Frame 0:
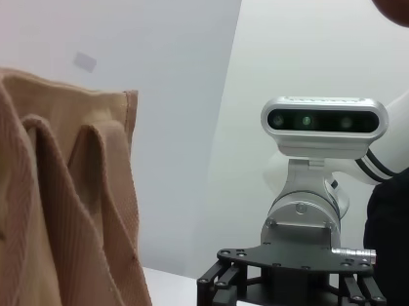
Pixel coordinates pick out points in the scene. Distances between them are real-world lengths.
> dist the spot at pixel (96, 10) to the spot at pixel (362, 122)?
The spot at pixel (96, 10) and the spot at pixel (362, 122) sit about 1.6 feet from each other.
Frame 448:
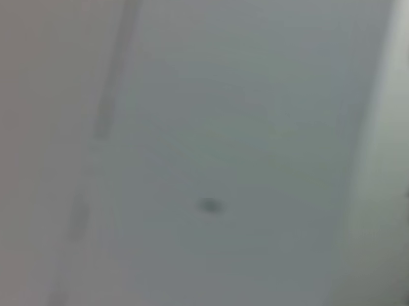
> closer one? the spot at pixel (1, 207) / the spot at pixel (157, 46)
Of the two, the spot at pixel (1, 207) and the spot at pixel (157, 46), the one nearest the camera is the spot at pixel (1, 207).
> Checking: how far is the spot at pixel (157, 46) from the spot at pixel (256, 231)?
As the crow flies, the spot at pixel (157, 46) to the spot at pixel (256, 231) is 1.0 feet.
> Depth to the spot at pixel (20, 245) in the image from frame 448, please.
As far as I can tell, the spot at pixel (20, 245) in the image from frame 448 is 2.4 feet from the camera.
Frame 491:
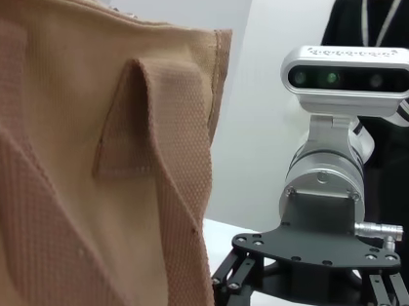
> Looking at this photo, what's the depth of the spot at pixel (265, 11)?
Seen from the camera, the spot at pixel (265, 11) lies at a depth of 6.1 feet.
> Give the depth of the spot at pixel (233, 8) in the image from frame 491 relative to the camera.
The spot at pixel (233, 8) in the image from frame 491 has a depth from the camera of 2.7 feet.
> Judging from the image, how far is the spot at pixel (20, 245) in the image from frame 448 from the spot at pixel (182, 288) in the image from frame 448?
Going straight from the spot at pixel (20, 245) in the image from frame 448 to the spot at pixel (182, 288) in the image from frame 448 covers 0.9 feet.
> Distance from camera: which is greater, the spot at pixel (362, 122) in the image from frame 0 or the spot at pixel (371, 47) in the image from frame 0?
Comparing the spot at pixel (371, 47) in the image from frame 0 and the spot at pixel (362, 122) in the image from frame 0, the more distant object is the spot at pixel (371, 47) in the image from frame 0.
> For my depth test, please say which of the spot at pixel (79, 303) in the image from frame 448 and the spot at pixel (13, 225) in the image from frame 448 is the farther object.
Between the spot at pixel (79, 303) in the image from frame 448 and the spot at pixel (13, 225) in the image from frame 448, the greater distance from the camera belongs to the spot at pixel (79, 303) in the image from frame 448.
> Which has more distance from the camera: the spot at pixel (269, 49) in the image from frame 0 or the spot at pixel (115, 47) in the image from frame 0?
Between the spot at pixel (115, 47) in the image from frame 0 and the spot at pixel (269, 49) in the image from frame 0, the more distant from the lens is the spot at pixel (269, 49) in the image from frame 0.
